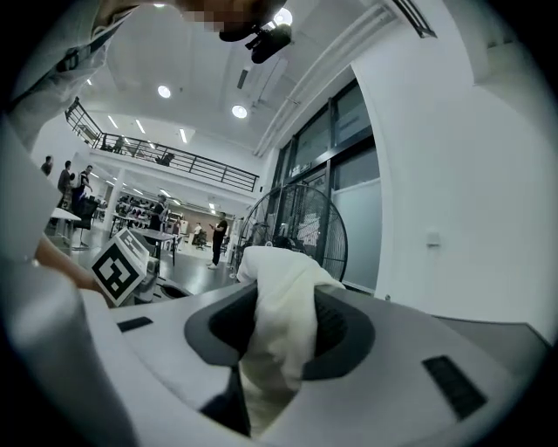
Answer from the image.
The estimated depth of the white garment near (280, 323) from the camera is 8 cm.
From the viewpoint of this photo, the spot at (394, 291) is 66 cm away.
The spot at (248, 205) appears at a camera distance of 529 cm.
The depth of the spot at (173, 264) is 259 cm.
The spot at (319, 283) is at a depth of 9 cm.
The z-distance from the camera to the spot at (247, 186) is 502 cm.
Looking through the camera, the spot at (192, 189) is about 430 cm away.
